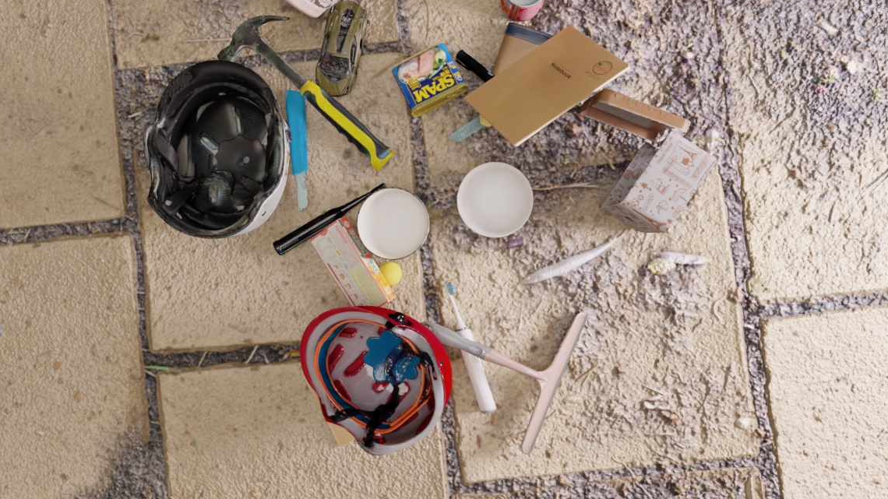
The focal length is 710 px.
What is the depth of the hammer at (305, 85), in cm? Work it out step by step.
Opposite edges: (231, 37), (393, 152)
Physical size across the view ≈ 32.3 cm
Size in the image = √((393 − 231)² + (152 − 37)²) = 199 px
Distance from the camera = focal length × physical size / size in the image = 710 × 32.3 / 199 = 115.2 cm
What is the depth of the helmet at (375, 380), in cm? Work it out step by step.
Opposite edges: (301, 370), (451, 370)
Physical size across the view ≈ 23.3 cm
Size in the image = 451 − 301 = 150 px
Distance from the camera = focal length × physical size / size in the image = 710 × 23.3 / 150 = 110.3 cm
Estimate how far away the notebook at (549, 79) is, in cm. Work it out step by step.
Opposite edges: (456, 140), (599, 44)
Physical size across the view ≈ 26.1 cm
Size in the image = √((599 − 456)² + (140 − 44)²) = 172 px
Distance from the camera = focal length × physical size / size in the image = 710 × 26.1 / 172 = 107.7 cm
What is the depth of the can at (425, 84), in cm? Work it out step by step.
Opposite edges: (401, 92), (456, 64)
Physical size across the view ≈ 9.9 cm
Size in the image = √((456 − 401)² + (92 − 64)²) = 62 px
Distance from the camera = focal length × physical size / size in the image = 710 × 9.9 / 62 = 113.4 cm
